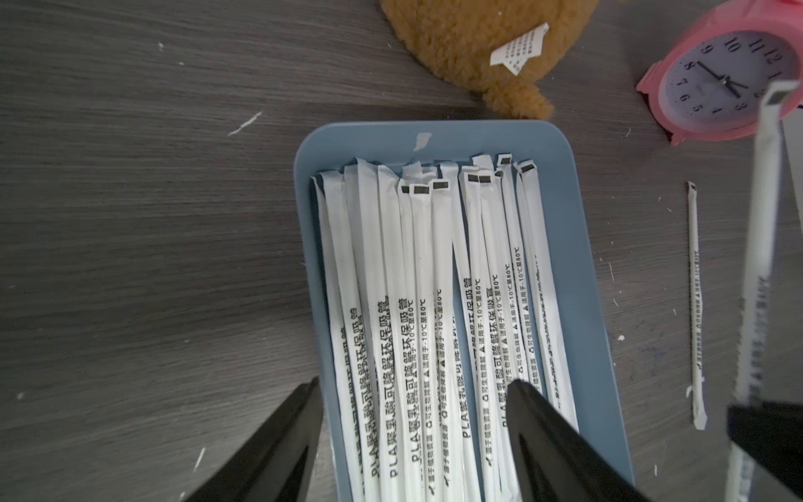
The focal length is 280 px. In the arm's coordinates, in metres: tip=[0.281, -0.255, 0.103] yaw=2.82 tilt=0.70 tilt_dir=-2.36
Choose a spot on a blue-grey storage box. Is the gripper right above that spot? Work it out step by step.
Blue-grey storage box: pixel (434, 132)
Where the gripper would land: (362, 352)
Error right in the picture ≈ 0.038 m
Error up in the picture ≈ 0.124 m
Picture right, in the arm's axes = (cos(yaw), sin(yaw)) = (cos(2.82), sin(2.82)) = (-0.949, 0.316)
Picture up, in the arm's axes = (-sin(yaw), cos(yaw)) = (-0.316, -0.949)
Move = error right · picture right + error up · picture up = 0.038 · (-0.949, 0.316) + 0.124 · (-0.316, -0.949) = (-0.075, -0.106) m
Target = tip + move = (0.281, -0.255) + (-0.075, -0.106) = (0.206, -0.361) m
Distance to move = √((-0.075)² + (-0.106)²) = 0.130 m
Lined up (within 0.02 m)? 0.130 ≥ 0.02, so no
